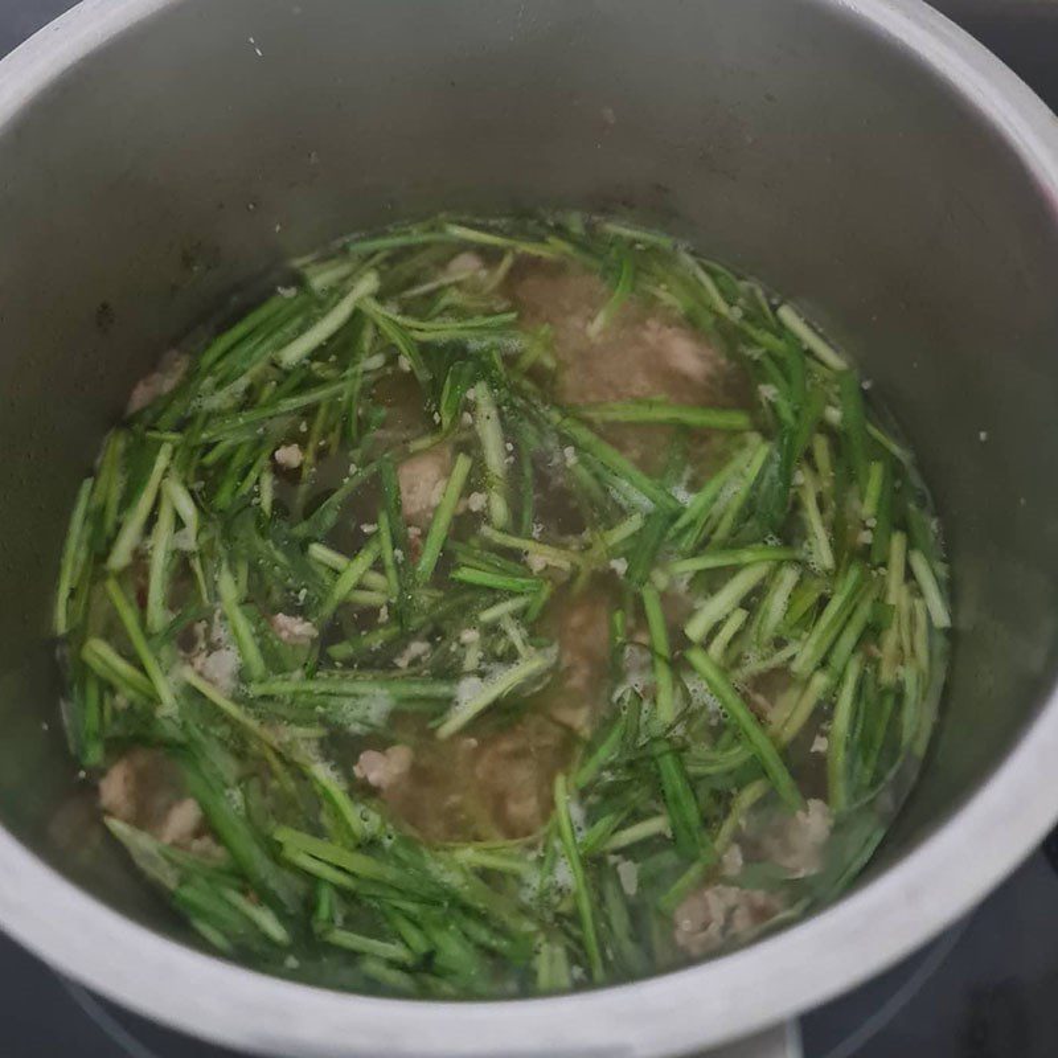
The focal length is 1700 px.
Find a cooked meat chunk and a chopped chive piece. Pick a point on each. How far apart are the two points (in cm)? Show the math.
Cooked meat chunk: at (622, 344), depth ≈ 33.1 cm
Chopped chive piece: at (578, 877), depth ≈ 27.3 cm
Gap in the image plane ≈ 9.3 cm
Depth gap = 33.1 - 27.3 = 5.8 cm
Distance = √(gap in the image plane² + depth gap²) = √(9.3² + 5.8²) = 11.0 cm
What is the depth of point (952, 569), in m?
0.306
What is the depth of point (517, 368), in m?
0.327
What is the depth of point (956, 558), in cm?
30.5
